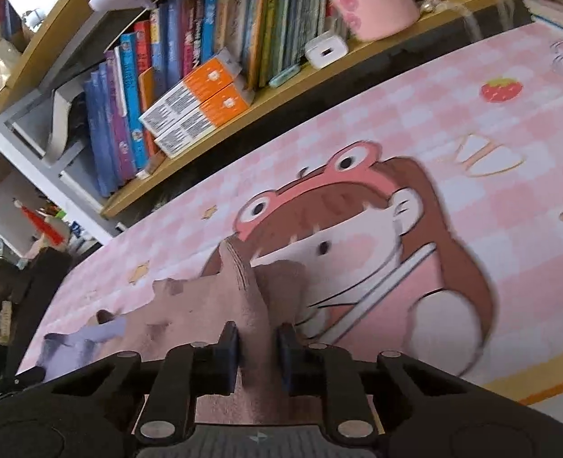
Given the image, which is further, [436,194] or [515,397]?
[436,194]

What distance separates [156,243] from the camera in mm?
396

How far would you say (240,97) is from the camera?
401 millimetres

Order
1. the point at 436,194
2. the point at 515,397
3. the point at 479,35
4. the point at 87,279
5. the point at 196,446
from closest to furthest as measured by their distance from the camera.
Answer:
the point at 196,446 < the point at 515,397 < the point at 436,194 < the point at 479,35 < the point at 87,279

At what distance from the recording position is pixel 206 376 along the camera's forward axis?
0.084 metres

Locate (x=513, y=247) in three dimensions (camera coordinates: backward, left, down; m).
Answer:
(-0.132, -0.111, 0.007)

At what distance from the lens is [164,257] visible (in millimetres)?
353

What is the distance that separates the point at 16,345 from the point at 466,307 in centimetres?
73.6

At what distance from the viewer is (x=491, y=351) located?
109 mm

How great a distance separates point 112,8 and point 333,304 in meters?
0.398

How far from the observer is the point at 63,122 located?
445 mm

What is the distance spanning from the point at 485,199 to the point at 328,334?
11.3 cm

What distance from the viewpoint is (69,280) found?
57.8cm

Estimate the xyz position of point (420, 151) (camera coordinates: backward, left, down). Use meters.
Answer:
(-0.220, -0.099, -0.055)

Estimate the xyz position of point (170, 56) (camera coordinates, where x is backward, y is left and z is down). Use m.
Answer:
(-0.421, 0.154, -0.251)

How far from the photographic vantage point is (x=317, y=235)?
225 mm

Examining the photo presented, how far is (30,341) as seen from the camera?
51.2 cm

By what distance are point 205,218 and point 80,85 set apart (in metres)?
0.356

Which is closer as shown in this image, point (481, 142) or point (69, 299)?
point (481, 142)

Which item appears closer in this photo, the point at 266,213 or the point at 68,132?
the point at 266,213

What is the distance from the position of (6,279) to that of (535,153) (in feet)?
2.780

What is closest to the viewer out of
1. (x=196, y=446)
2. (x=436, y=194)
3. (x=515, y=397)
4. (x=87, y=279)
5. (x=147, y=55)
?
(x=196, y=446)

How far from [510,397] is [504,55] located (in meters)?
0.297
